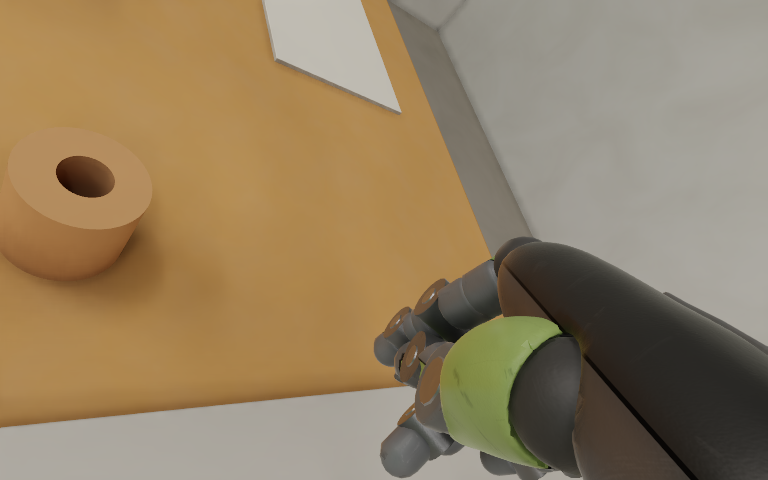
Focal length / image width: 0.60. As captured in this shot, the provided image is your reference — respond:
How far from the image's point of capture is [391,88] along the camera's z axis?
27.08 inches

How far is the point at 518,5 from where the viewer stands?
294.0 centimetres

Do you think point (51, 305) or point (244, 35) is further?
point (244, 35)

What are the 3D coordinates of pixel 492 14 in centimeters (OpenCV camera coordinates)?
(71.3, -148.2, 308.8)

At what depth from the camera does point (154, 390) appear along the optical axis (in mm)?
281

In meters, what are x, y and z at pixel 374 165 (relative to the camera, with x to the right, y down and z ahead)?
(-0.011, -0.089, 0.563)

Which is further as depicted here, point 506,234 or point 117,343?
point 506,234

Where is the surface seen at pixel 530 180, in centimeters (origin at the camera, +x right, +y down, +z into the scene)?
(84.3, -34.2, 270.3)

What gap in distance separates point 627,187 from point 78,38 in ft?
7.858

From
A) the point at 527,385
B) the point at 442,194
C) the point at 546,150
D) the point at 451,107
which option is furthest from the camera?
the point at 451,107

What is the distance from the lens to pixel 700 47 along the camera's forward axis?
2.139m

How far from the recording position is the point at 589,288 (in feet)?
0.308

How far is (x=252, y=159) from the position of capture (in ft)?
1.428

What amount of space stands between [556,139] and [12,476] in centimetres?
273.8

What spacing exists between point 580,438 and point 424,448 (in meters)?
0.093

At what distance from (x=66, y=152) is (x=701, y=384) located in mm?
299

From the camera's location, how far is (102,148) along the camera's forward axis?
0.273 meters

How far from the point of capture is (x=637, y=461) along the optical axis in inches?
2.44

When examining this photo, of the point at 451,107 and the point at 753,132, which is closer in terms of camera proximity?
the point at 753,132

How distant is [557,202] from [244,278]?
2447 millimetres

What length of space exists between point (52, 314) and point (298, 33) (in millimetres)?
457

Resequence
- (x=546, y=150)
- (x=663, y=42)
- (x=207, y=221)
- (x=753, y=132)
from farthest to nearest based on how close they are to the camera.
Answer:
(x=546, y=150) → (x=663, y=42) → (x=753, y=132) → (x=207, y=221)

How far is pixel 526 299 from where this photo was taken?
107 mm
